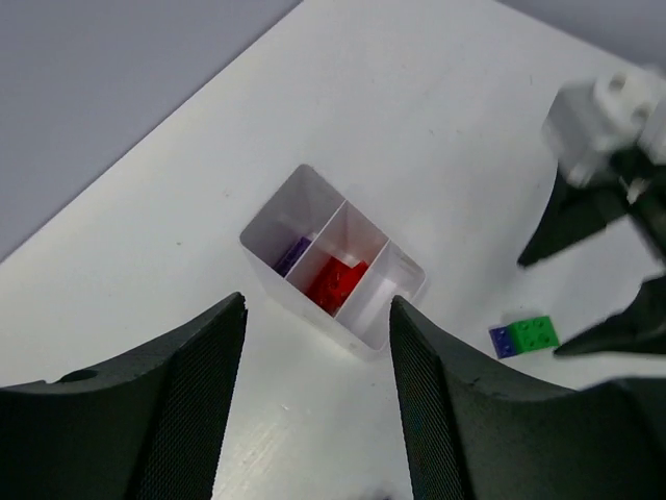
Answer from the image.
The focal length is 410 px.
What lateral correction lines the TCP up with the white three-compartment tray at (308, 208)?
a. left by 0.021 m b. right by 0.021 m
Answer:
a
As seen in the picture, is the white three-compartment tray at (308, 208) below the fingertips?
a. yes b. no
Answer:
b
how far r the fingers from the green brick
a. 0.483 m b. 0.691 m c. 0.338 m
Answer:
c
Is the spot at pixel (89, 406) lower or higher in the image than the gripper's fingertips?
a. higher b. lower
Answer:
b
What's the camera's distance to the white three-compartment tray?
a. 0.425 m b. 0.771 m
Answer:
a
